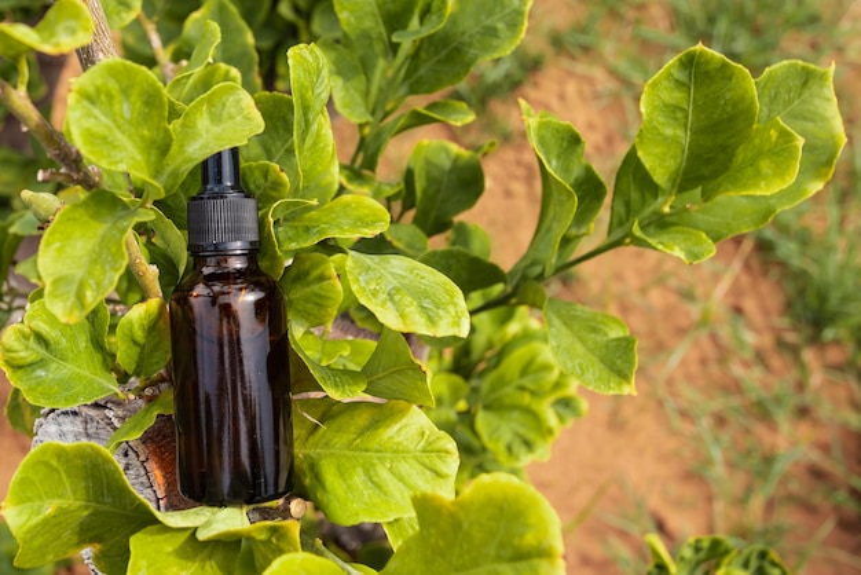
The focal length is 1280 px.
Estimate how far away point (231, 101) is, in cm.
32.1
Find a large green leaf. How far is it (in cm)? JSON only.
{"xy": [559, 194], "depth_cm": 40.5}
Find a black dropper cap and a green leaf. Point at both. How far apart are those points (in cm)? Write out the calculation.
Black dropper cap: pixel (222, 209), depth ≈ 34.1 cm
Green leaf: pixel (370, 458), depth ≈ 36.4 cm
Difference across the image ≈ 8.0 cm
Depth difference = 36.4 − 34.1 = 2.3 cm
Straight-line distance = √(difference across the image² + depth difference²) = √(8.0² + 2.3²) = 8.3 cm
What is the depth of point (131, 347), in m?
0.363
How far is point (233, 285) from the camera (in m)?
0.346
